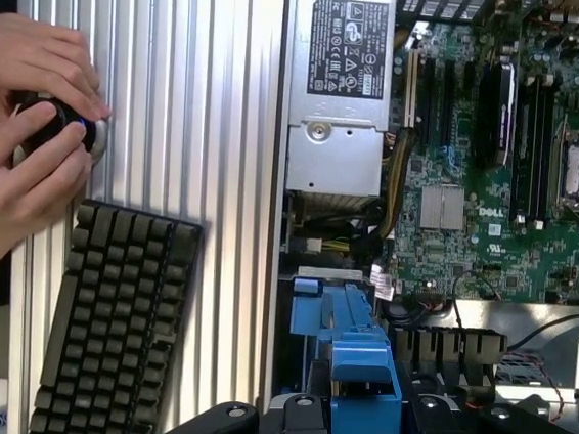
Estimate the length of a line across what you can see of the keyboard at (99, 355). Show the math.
True span ≈ 11.9 cm
Edge pixels: (49, 343), (166, 371)
Span in pixels = √((166 − 49)² + (371 − 343)²) = 120 px
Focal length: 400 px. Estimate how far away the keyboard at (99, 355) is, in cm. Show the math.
Distance = focal length × true span / span in pixels = 400 × 11.9 / 120 = 39.7 cm
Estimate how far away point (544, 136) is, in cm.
41.4
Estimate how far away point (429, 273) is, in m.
0.422
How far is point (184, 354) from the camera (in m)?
0.440
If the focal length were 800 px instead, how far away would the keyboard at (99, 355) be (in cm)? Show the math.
Distance = focal length × true span / span in pixels = 800 × 11.9 / 120 = 79.3 cm
